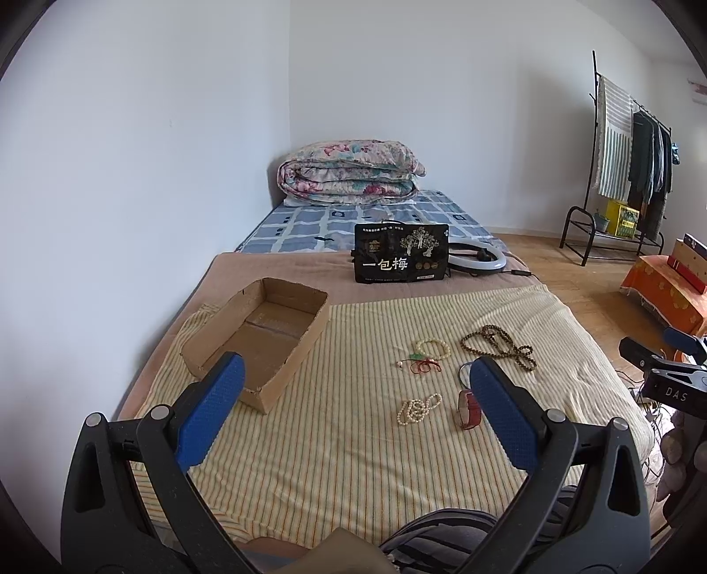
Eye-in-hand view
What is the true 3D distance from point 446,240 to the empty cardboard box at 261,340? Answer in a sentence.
The 3D distance between point 446,240 and the empty cardboard box at 261,340 comes to 19.2 inches.
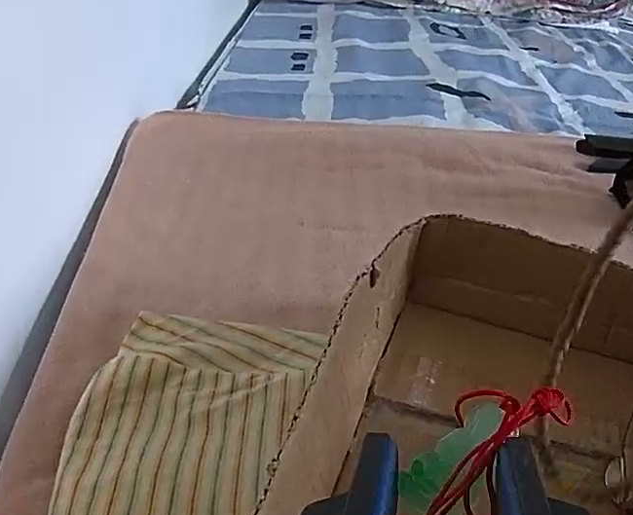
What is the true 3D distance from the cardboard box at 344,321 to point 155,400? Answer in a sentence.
The 3D distance between the cardboard box at 344,321 and point 155,400 comes to 4.5 inches.
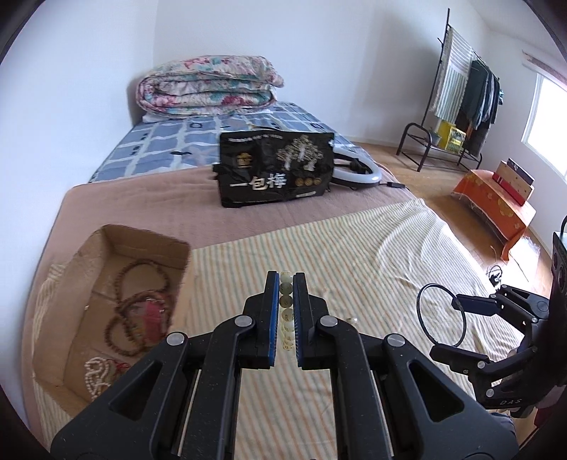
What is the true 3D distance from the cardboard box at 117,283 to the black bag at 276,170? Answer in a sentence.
The 3D distance between the cardboard box at 117,283 and the black bag at 276,170 comes to 13.6 inches.
